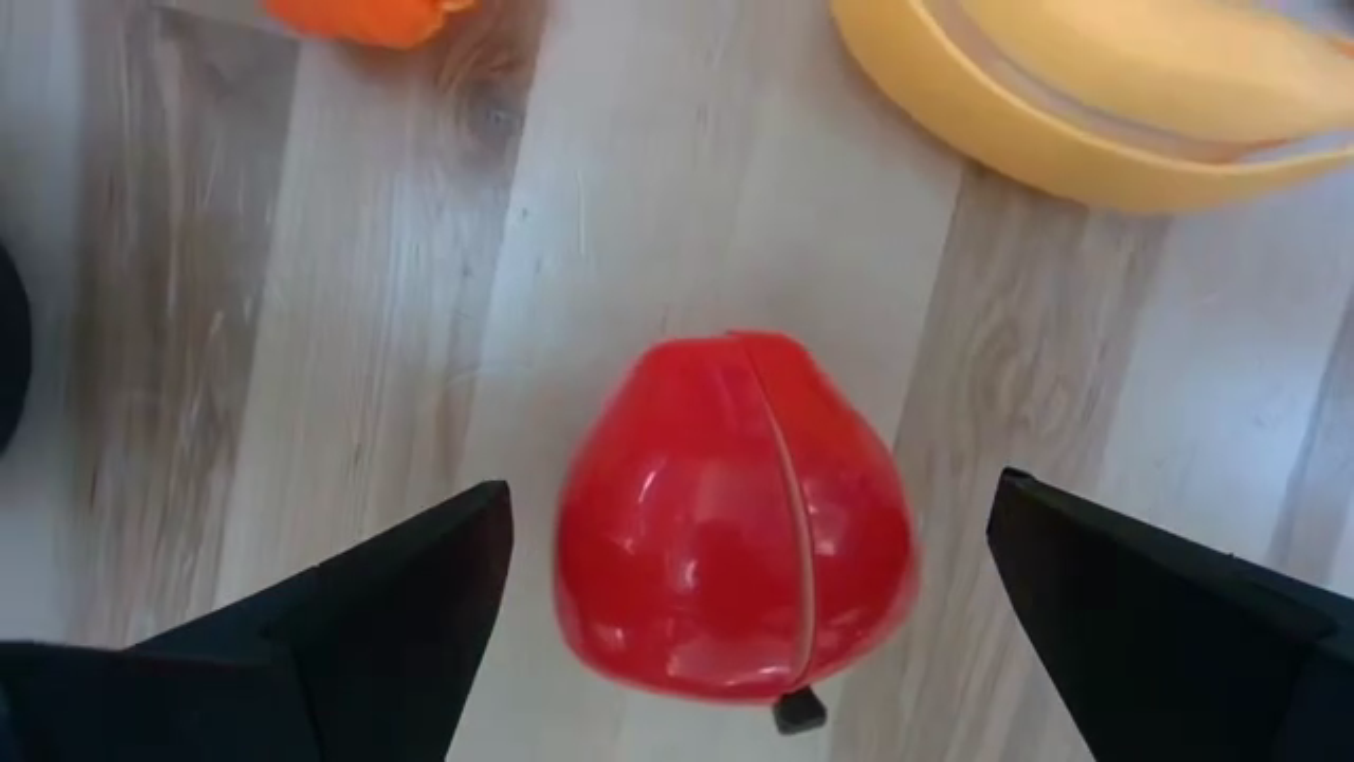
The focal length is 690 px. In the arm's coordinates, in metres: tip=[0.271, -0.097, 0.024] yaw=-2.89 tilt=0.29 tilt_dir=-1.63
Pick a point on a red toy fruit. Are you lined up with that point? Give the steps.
Red toy fruit: pixel (735, 551)
Going straight down, the gripper lands at: (747, 507)
Offset right in the image ≈ -0.005 m
Offset up in the image ≈ -0.002 m
Image right, in the arm's axes = (cos(yaw), sin(yaw)) = (cos(-2.89), sin(-2.89)) = (-0.969, -0.249)
Image up, in the arm's axes = (-sin(yaw), cos(yaw)) = (0.249, -0.969)
Move = offset right · image right + offset up · image up = -0.005 · (-0.969, -0.249) + (-0.002) · (0.249, -0.969) = (0.004, 0.003) m
New position = tip + move = (0.271, -0.097) + (0.004, 0.003) = (0.275, -0.094) m
Length of the move = √(0.004² + 0.003²) = 0.005 m
Lined up (within 0.02 m)? 0.005 < 0.02, so yes
